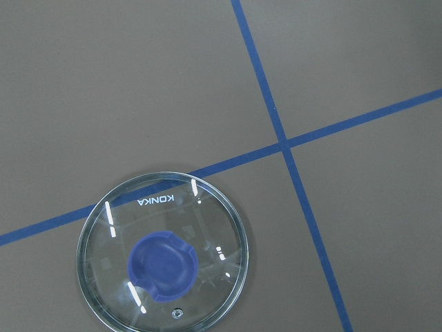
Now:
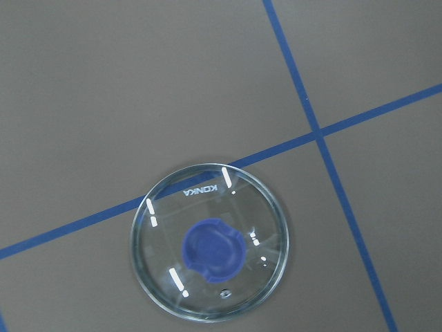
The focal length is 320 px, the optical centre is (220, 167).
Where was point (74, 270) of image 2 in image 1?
[14, 283]
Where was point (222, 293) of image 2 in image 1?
[173, 312]
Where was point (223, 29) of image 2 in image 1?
[188, 31]
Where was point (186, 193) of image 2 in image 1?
[141, 203]
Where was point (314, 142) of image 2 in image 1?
[280, 153]
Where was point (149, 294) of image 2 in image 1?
[95, 312]
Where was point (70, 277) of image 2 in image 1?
[9, 291]
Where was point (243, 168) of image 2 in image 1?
[204, 178]
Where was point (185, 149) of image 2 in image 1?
[142, 155]
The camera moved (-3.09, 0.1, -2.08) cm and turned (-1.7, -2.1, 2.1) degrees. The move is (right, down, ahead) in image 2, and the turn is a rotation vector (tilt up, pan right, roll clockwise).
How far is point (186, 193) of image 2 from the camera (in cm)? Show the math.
Match in image 1: (141, 203)
Lens distortion: small
With the camera's turn undone = (141, 203) rotated by (1.7, 2.1, -2.1) degrees = (155, 196)
Parallax in x = 155 - 186 = -31 px
Pixels from centre = 155 - 220 = -65 px
Depth = (focal length * move right - pixels from centre * move ahead) / parallax = (320 * (-3.09) - (-65) * (-2.08)) / (-31) = (-988.8 - 135.2) / (-31) = -1124 / (-31) = 36.3 cm
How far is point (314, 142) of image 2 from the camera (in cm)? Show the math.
Match in image 1: (280, 153)
Lens distortion: small
With the camera's turn undone = (280, 153) rotated by (1.7, 2.1, -2.1) degrees = (292, 141)
Parallax in x = 292 - 314 = -22 px
Pixels from centre = 292 - 220 = 72 px
Depth = (focal length * move right - pixels from centre * move ahead) / parallax = (320 * (-3.09) - 72 * (-2.08)) / (-22) = (-988.8 - (-149.76)) / (-22) = -839.04 / (-22) = 38.1 cm
